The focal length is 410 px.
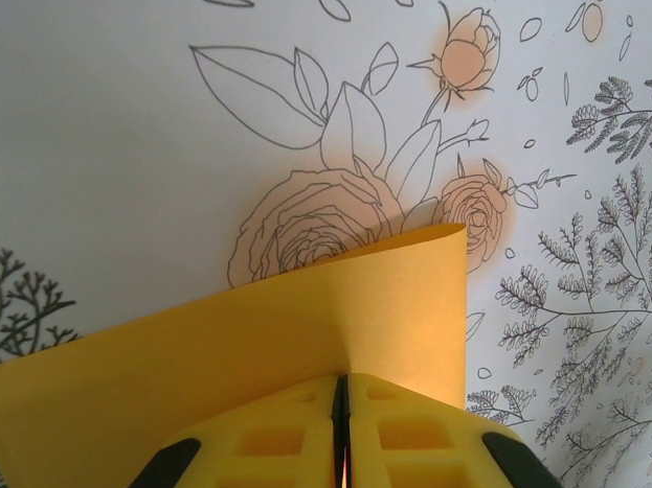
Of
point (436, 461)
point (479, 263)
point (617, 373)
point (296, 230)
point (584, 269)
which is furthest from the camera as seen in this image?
point (617, 373)

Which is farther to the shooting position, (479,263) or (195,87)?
(479,263)

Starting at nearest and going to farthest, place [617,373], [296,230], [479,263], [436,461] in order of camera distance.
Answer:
[436,461], [296,230], [479,263], [617,373]

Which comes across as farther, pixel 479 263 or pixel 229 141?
pixel 479 263

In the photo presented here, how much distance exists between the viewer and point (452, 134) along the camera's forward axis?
92 mm

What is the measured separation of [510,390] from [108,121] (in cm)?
13.2

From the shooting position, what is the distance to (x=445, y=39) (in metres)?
0.085

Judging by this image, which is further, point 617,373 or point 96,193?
point 617,373

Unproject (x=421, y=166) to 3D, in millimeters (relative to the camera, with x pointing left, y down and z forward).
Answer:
(-21, -17, 90)

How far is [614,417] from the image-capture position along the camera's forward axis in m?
0.178

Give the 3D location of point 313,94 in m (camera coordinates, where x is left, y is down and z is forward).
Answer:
(0.002, -0.027, 0.074)

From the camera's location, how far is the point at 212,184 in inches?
2.71

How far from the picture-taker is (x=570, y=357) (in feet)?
0.475

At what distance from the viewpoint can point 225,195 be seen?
0.231 ft

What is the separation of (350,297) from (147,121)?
5.0 centimetres

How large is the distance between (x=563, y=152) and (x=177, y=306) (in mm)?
110

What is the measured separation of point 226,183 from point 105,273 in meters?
0.024

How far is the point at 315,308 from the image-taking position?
0.082m

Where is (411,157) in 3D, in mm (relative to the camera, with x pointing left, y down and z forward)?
(-19, -19, 88)

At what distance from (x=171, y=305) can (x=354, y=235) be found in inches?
1.49

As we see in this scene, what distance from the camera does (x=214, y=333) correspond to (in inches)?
2.93

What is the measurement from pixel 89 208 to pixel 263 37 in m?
0.039

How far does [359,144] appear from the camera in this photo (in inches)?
3.19
